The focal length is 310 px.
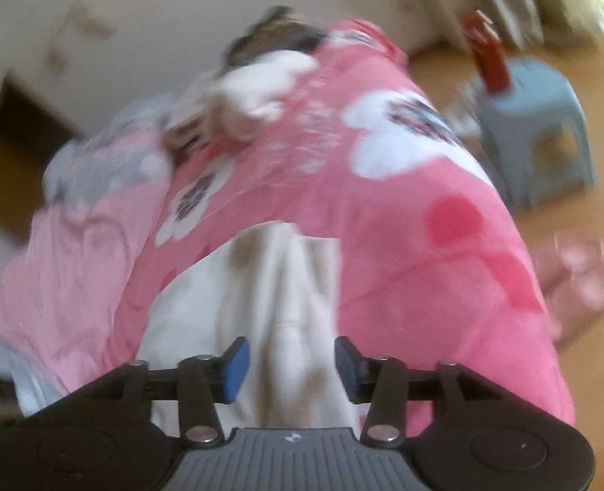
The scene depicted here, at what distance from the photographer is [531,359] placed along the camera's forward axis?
0.134 metres

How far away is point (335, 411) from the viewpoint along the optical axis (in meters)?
0.157

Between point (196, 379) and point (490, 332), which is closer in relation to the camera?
point (196, 379)

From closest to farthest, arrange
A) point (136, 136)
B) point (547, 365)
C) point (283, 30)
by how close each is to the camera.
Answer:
1. point (547, 365)
2. point (283, 30)
3. point (136, 136)

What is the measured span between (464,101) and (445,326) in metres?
1.096

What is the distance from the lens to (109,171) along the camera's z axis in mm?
738

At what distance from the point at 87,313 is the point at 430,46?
191.1 centimetres

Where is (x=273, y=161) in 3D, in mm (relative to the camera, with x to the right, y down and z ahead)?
(-41, -124, 450)

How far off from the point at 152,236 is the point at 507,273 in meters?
0.690

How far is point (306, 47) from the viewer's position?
736mm

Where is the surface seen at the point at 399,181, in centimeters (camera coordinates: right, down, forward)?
(8.4, -5.6, 25.6)

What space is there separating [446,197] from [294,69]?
19.49 inches

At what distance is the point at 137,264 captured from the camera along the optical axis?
62.7 cm

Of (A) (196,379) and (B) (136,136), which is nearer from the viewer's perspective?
(A) (196,379)

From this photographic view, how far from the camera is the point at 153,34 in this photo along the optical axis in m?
1.313

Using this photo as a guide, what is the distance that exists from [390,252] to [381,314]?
48mm

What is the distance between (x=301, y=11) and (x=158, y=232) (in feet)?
4.479

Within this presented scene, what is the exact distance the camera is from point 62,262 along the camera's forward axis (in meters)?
0.630

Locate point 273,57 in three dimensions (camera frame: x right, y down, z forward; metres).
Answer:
(-0.059, -0.408, 0.586)

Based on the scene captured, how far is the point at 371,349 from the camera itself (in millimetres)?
184

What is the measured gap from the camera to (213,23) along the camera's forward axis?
4.267ft

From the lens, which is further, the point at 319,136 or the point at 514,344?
the point at 319,136

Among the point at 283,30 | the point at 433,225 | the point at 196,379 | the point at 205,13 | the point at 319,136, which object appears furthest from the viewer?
the point at 205,13
